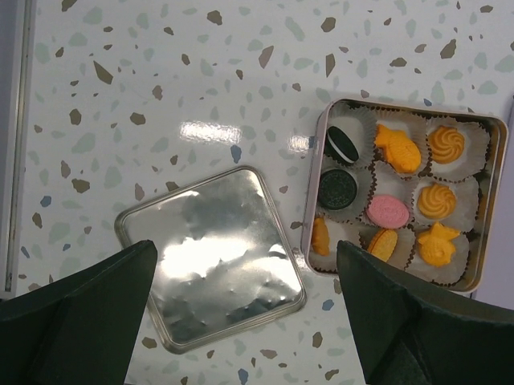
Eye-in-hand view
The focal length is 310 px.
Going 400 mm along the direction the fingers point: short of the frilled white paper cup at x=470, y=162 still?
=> No
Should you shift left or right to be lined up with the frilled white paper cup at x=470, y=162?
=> Right
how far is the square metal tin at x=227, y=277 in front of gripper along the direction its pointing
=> 97 mm
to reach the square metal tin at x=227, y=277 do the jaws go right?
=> No
